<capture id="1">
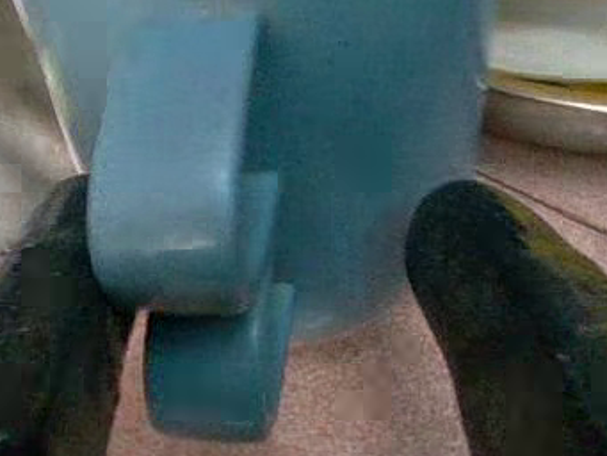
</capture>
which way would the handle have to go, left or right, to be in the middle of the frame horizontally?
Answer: Right
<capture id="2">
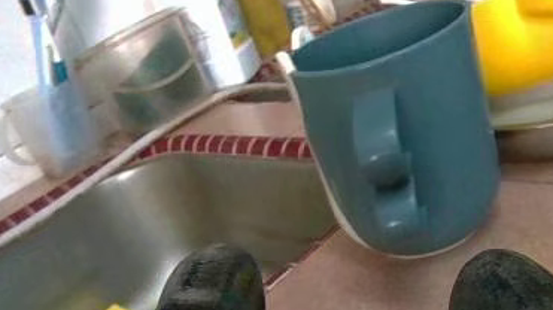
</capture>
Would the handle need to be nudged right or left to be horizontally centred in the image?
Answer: Left
